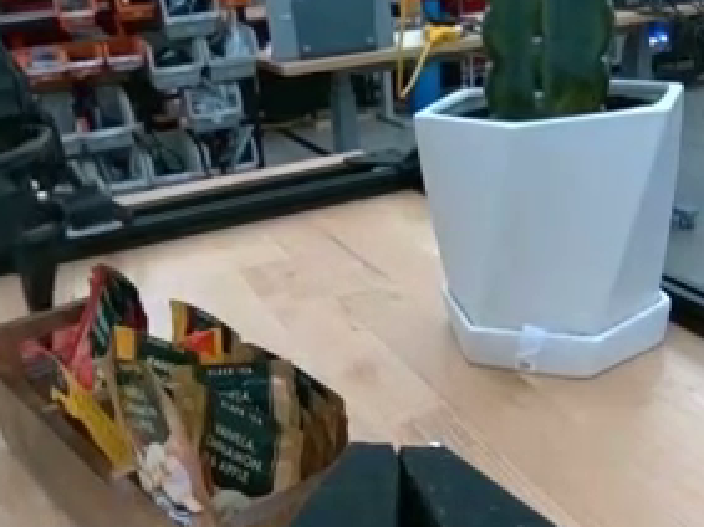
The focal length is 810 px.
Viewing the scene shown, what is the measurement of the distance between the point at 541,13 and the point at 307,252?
0.310 m

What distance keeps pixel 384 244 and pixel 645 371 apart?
0.900 ft

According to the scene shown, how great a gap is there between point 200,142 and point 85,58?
378mm

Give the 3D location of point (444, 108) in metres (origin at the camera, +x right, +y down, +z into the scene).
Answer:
(0.051, -0.087, 0.470)

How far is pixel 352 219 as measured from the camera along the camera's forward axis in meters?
0.737

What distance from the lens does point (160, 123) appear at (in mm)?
2274

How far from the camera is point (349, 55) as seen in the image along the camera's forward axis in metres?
2.244

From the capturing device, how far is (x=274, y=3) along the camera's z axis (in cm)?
216.4

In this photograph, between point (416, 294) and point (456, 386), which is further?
point (416, 294)

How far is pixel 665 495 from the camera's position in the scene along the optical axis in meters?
0.349

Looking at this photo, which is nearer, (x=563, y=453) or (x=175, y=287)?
(x=563, y=453)

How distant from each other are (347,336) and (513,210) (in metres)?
0.152

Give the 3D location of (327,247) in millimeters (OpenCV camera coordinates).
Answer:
(-22, -12, 679)

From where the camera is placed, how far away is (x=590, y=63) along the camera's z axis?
427 mm

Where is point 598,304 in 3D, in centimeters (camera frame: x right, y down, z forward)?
(13.0, 2.3, 43.5)

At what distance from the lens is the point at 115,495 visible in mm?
295

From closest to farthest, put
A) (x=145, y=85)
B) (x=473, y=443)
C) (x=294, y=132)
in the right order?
(x=473, y=443) → (x=145, y=85) → (x=294, y=132)

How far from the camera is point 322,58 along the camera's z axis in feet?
7.320

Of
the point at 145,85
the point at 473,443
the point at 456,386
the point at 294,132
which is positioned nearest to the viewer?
the point at 473,443

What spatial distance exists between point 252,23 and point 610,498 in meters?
2.142

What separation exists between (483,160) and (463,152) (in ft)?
0.047

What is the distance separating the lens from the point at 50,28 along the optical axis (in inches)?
85.31

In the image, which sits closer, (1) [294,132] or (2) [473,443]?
(2) [473,443]
